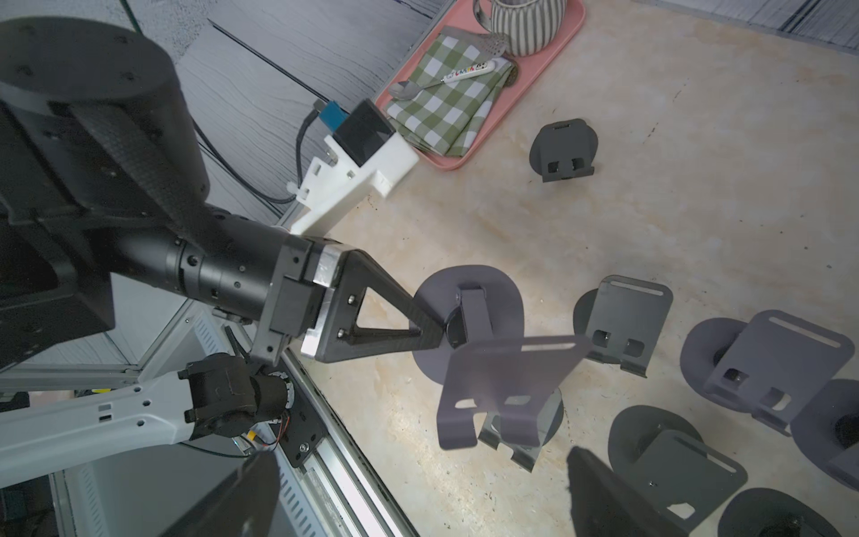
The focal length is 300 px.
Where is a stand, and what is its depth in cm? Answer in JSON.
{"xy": [622, 312], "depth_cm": 28.8}
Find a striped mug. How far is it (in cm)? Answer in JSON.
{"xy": [526, 21], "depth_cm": 40.5}
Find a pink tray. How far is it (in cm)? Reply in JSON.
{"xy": [574, 21], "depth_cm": 43.6}
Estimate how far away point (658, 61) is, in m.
0.392
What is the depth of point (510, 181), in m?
0.428
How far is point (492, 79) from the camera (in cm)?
45.1
